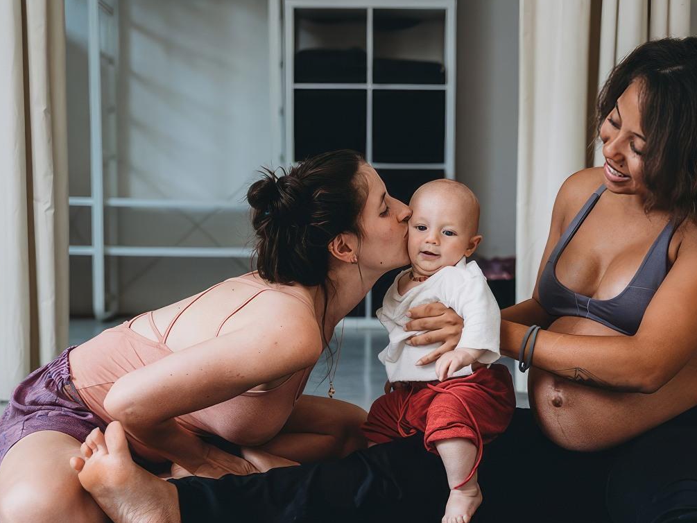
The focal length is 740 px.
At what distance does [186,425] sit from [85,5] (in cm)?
410

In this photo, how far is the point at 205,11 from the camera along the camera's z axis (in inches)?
198

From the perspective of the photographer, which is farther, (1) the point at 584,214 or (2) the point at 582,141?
(2) the point at 582,141

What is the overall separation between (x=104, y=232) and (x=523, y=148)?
9.88ft

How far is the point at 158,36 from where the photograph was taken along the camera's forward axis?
503cm

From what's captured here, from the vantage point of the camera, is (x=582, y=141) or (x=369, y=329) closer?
(x=582, y=141)

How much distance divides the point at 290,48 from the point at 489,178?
1.52 metres

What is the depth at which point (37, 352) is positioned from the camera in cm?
292

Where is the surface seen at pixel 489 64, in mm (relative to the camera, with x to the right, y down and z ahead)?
(908, -1268, 4772)

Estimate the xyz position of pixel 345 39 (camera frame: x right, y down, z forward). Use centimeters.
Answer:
(-2, -133, 447)

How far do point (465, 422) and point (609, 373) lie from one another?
0.97 ft

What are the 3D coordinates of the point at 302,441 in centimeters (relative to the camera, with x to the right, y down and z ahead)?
(-11, 44, 183)

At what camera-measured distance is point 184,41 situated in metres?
5.05

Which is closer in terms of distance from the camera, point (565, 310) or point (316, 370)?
point (565, 310)

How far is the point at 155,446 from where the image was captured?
1.51m

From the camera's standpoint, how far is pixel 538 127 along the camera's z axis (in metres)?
2.85

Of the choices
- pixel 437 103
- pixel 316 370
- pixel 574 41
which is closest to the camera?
pixel 574 41

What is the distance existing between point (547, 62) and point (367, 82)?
5.67 ft

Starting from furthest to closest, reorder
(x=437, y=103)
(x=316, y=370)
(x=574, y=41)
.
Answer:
(x=437, y=103)
(x=316, y=370)
(x=574, y=41)

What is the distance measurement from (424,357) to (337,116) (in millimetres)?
3011

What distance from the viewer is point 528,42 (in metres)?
2.81

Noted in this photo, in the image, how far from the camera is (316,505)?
1.47m

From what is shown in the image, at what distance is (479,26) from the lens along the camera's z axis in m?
4.74
